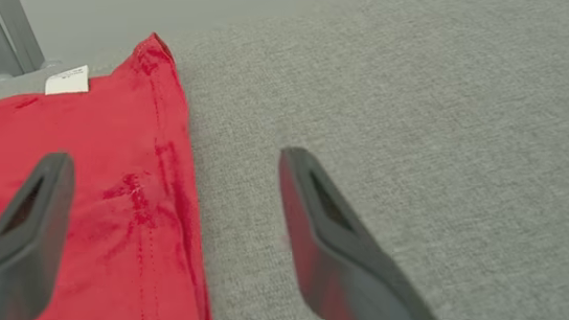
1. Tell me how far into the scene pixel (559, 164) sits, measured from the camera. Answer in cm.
approx. 22.4 cm
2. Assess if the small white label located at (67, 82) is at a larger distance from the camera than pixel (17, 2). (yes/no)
no
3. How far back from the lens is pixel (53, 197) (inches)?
approx. 3.4 in
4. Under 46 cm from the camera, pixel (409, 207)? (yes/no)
yes
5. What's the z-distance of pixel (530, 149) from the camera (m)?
approx. 0.231 m
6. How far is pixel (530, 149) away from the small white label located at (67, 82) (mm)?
approx. 241 mm
